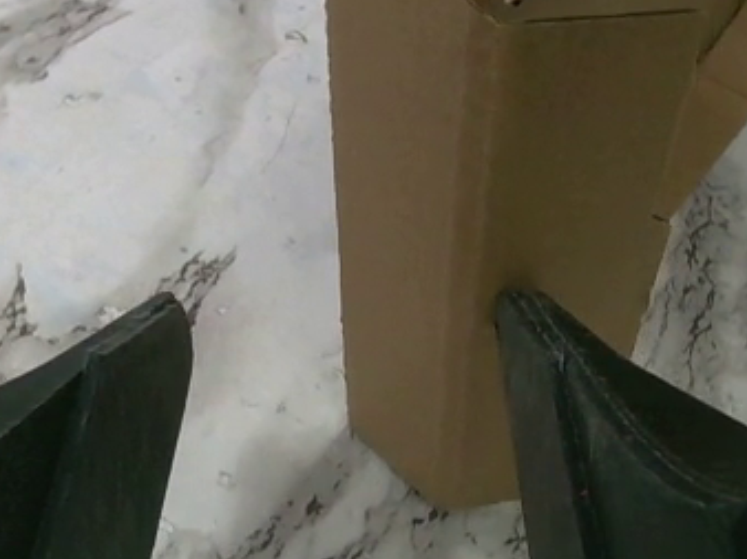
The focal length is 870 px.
1. Lateral offset direction of the box at <562, 9> relative to the TCP: left or right? Tell me briefly.
Right, I think.
2. What's the range from the camera to the box at <562, 9>? No need to be exact. Answer in a sentence.
The depth is 5 inches.
